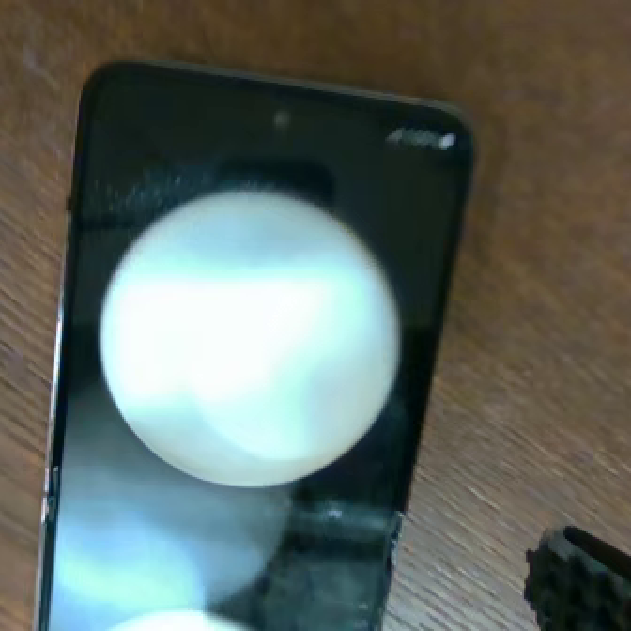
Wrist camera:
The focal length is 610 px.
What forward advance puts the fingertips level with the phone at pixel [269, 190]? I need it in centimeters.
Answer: The fingertips would come level with the phone at pixel [269, 190] after a forward move of 4.5 cm.
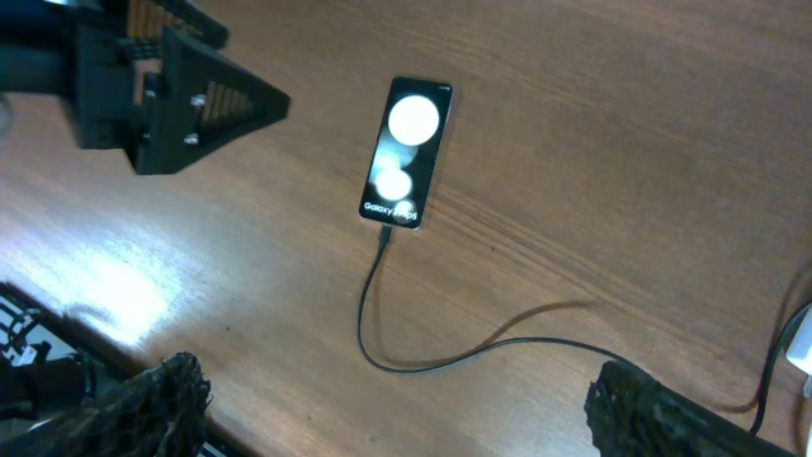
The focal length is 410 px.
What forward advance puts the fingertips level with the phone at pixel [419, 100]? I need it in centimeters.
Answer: The fingertips would come level with the phone at pixel [419, 100] after a forward move of 40.6 cm.
